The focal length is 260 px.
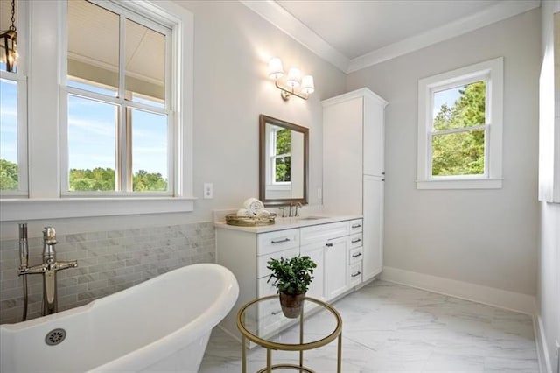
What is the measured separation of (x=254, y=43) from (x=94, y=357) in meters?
2.54

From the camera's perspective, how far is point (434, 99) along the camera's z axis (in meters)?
2.98

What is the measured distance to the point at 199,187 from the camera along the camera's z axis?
6.58 feet

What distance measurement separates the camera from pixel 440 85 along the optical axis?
291 centimetres

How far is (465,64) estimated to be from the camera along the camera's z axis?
8.85 feet

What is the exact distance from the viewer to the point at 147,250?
1.73 metres

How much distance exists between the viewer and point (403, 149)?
122 inches

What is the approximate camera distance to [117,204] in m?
1.58

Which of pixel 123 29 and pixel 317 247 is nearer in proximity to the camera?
pixel 123 29

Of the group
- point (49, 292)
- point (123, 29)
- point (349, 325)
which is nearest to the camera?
point (49, 292)

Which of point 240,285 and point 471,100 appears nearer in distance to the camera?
point 240,285

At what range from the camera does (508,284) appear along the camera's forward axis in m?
2.44

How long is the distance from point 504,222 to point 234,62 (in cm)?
292

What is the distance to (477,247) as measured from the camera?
260 cm

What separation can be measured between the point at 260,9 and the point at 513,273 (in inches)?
135

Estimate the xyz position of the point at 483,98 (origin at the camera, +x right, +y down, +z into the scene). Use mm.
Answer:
(2098, -907, 2658)

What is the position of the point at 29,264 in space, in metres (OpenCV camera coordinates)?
(-1.27, 0.40, 1.31)

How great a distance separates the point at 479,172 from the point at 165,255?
3036mm

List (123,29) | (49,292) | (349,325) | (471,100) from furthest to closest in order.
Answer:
1. (471,100)
2. (349,325)
3. (123,29)
4. (49,292)

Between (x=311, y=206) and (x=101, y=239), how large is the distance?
212cm

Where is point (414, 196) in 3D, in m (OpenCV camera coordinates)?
(1.57, 0.12, 3.01)

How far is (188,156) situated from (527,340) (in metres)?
2.87

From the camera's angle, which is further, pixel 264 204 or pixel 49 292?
pixel 264 204
